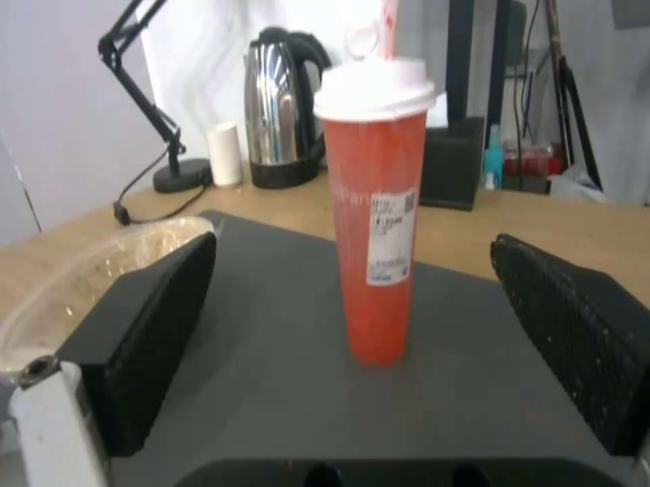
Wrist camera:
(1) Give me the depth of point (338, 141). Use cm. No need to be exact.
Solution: Approx. 23 centimeters
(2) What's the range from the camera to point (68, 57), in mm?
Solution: Approx. 941 millimeters
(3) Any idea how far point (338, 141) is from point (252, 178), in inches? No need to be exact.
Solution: Approx. 21 inches
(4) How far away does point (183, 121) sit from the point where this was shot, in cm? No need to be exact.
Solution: Approx. 105 centimeters
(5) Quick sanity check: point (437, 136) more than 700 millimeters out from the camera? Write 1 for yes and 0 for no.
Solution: 0
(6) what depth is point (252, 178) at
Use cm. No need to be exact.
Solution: Approx. 74 centimeters
